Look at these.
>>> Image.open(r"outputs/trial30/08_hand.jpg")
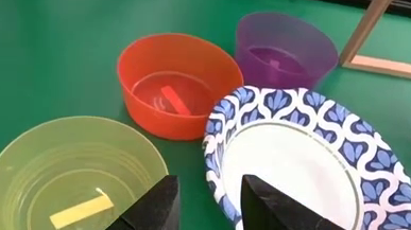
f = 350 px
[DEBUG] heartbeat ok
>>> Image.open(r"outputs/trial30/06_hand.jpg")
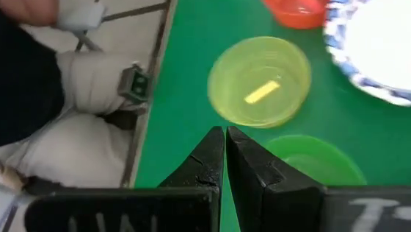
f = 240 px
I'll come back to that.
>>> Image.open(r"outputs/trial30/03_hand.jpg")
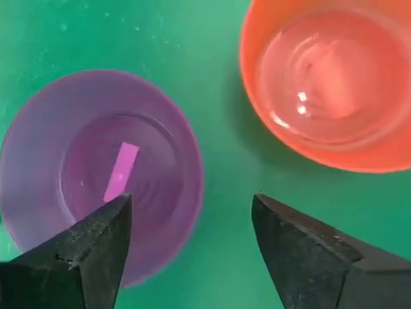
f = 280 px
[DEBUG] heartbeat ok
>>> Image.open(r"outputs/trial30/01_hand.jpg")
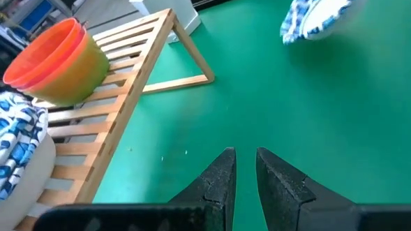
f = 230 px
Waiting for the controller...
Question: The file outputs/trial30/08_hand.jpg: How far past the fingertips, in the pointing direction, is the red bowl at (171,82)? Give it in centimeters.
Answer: 27.2

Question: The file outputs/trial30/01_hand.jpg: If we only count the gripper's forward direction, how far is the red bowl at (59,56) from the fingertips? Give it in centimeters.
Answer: 18.2

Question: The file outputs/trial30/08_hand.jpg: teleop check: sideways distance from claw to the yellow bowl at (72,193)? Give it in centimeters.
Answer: left by 9.9

